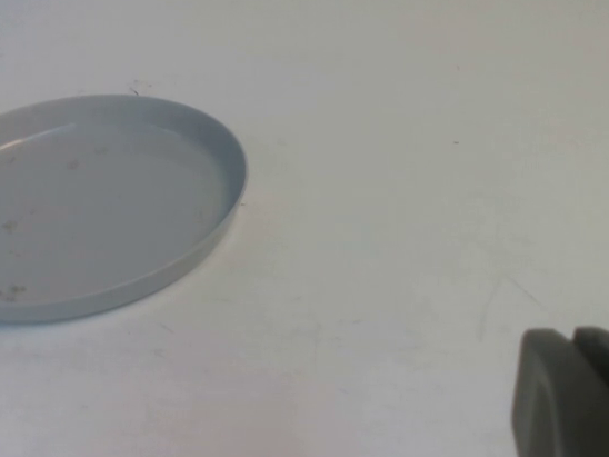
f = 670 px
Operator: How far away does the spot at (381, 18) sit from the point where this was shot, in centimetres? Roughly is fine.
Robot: Close to 58 cm.
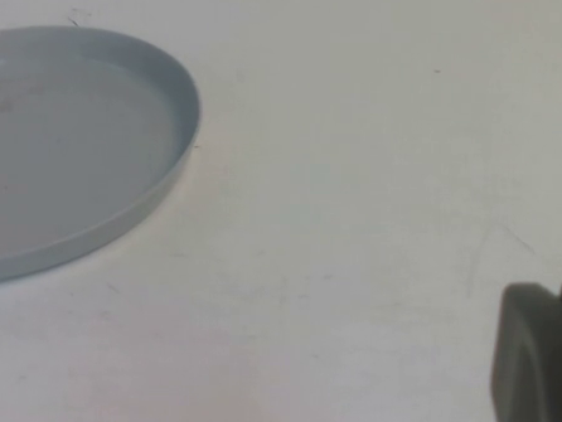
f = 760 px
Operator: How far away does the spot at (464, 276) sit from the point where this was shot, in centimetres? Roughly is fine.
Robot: Close to 31 cm.
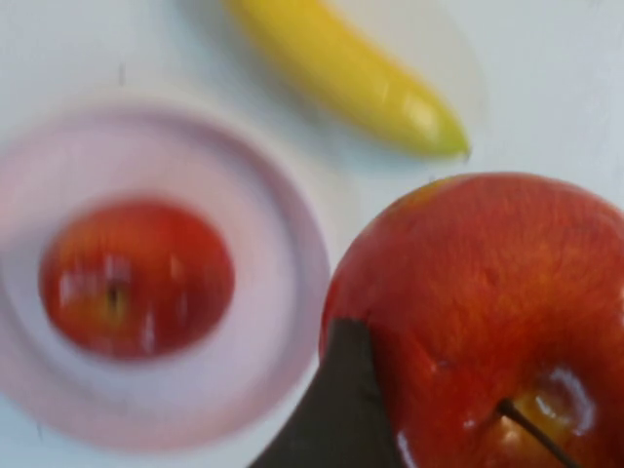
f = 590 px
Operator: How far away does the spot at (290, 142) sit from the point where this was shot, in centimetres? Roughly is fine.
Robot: Close to 29 cm.
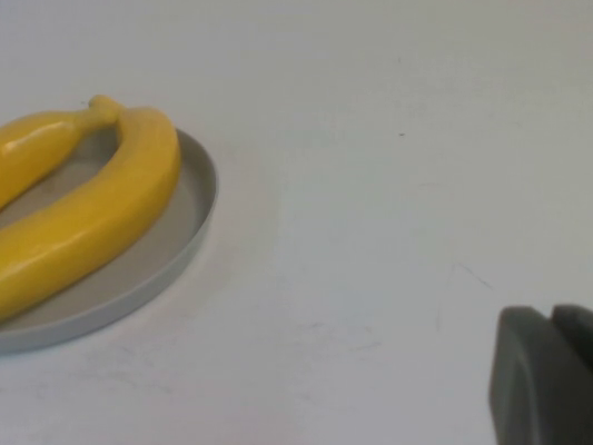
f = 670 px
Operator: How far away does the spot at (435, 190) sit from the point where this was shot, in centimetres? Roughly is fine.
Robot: Close to 39 cm.
